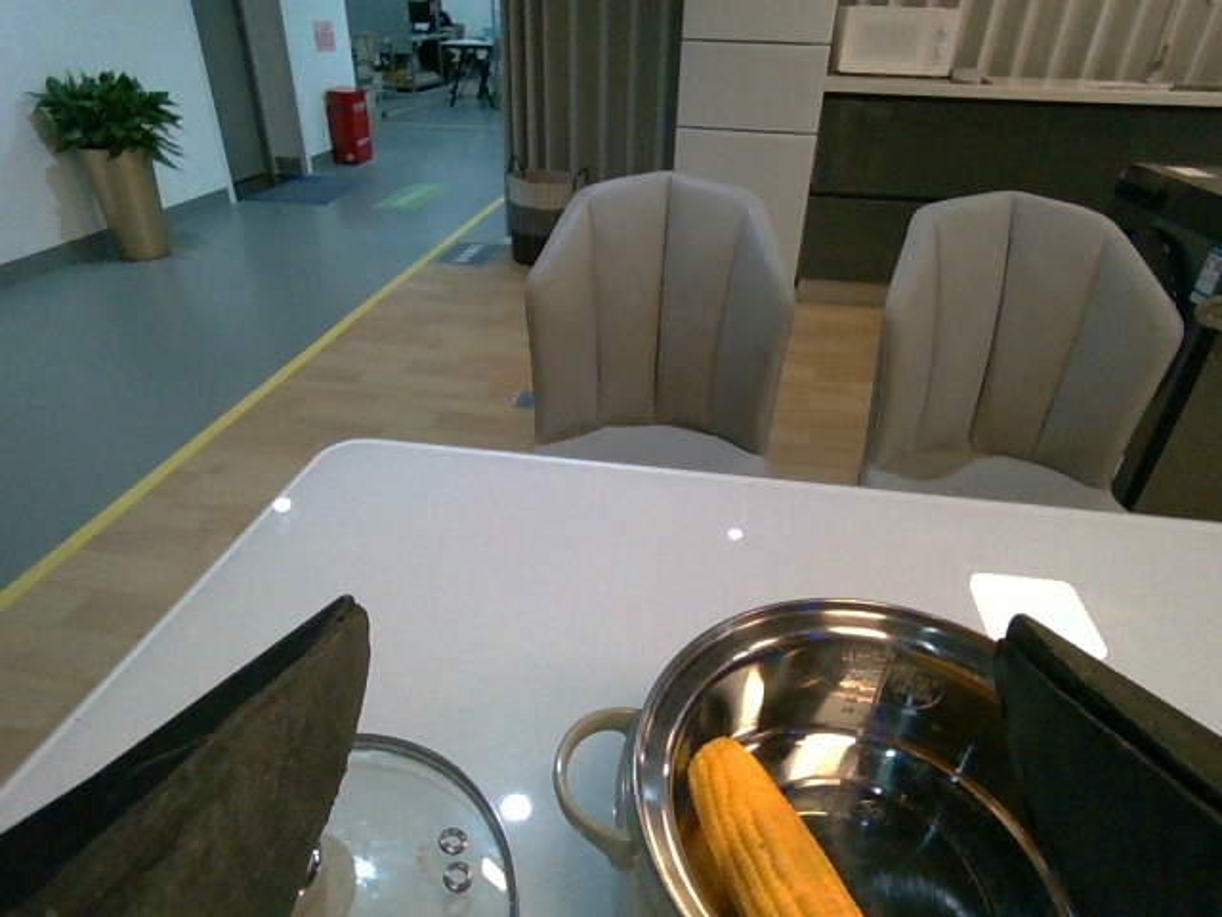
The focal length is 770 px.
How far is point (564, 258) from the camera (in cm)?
122.9
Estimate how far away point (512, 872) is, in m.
0.426
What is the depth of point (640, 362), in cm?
137.9
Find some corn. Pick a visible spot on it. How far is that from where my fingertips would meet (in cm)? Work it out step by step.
Where the fingertips would meet: pixel (677, 631), depth ≈ 10.2 cm
Corn: pixel (764, 831), depth ≈ 33.1 cm
Forward = object depth - fingertip depth = 33.1 - 10.2 = 22.9 cm
Right of the fingertips ≈ 5.8 cm
Down from the fingertips ≈ 13.6 cm
Distance = √(forward² + right² + down²) = √(22.9² + 5.8² + 13.6²) = 27.3 cm
